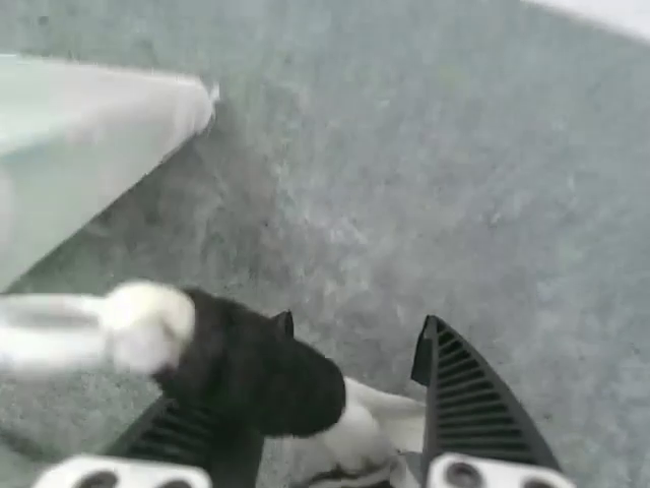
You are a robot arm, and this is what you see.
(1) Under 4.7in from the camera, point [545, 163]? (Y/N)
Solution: N
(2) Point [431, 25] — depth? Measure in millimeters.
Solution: 315mm
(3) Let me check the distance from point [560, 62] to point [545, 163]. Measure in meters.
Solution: 0.097m
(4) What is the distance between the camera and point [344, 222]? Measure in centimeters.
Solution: 23.9cm
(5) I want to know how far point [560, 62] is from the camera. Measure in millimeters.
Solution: 330mm
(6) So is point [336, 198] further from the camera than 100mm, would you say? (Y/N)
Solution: Y
